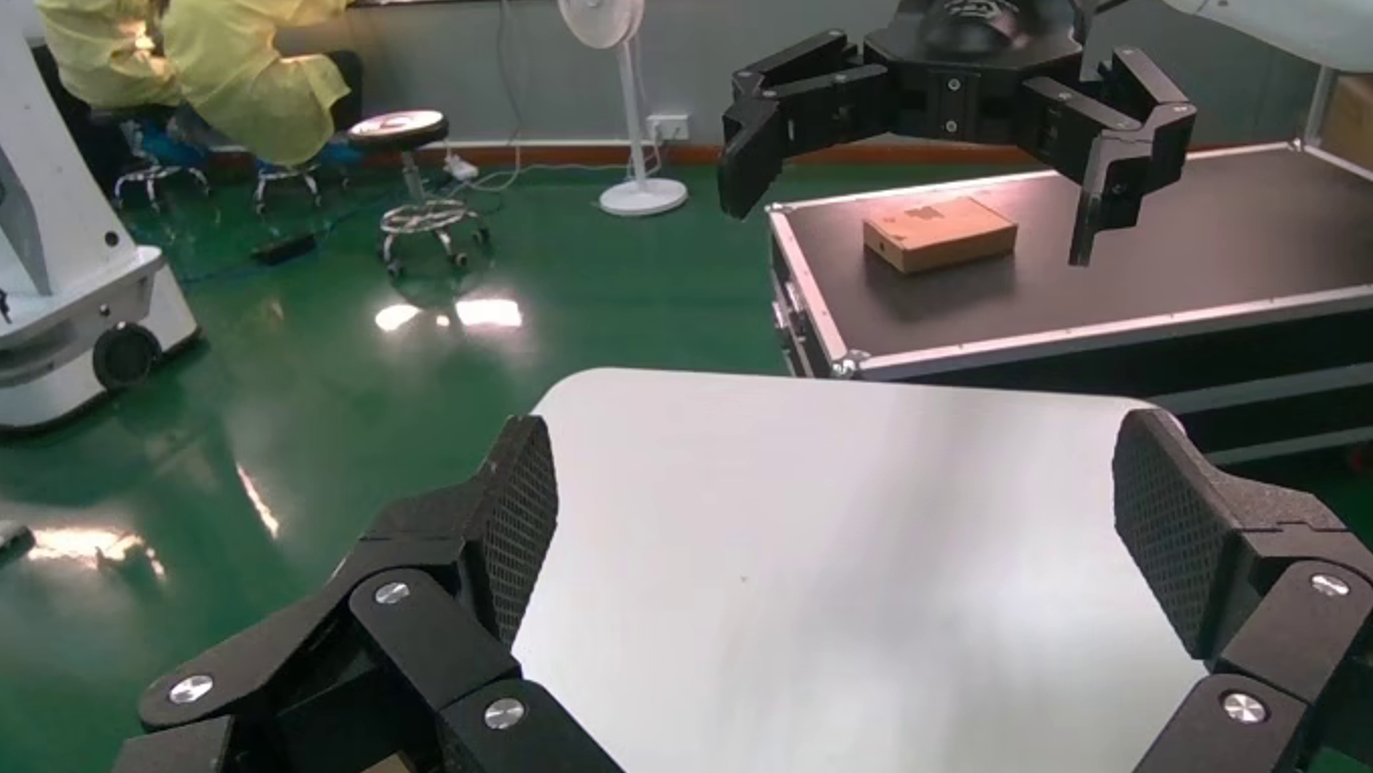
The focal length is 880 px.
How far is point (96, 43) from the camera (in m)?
3.332
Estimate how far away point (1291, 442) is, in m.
1.632
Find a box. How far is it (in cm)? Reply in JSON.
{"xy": [927, 237], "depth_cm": 161.4}
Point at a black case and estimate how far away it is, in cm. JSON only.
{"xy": [1325, 314], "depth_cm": 147.2}
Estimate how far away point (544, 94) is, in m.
3.607
